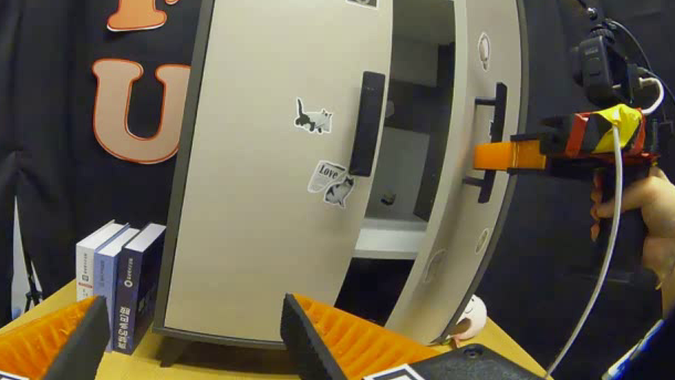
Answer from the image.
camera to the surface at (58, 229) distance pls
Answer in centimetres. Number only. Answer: 88.0
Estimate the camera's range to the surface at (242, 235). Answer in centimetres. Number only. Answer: 49.0
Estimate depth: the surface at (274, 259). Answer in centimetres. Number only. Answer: 51.3
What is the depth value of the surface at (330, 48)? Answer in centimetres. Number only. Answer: 45.0
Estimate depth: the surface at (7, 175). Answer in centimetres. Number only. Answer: 69.5
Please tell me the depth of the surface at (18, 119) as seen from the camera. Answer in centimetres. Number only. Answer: 69.5
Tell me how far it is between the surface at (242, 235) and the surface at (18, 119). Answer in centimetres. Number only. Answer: 85.2
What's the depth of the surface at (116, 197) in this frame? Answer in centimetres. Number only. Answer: 89.6
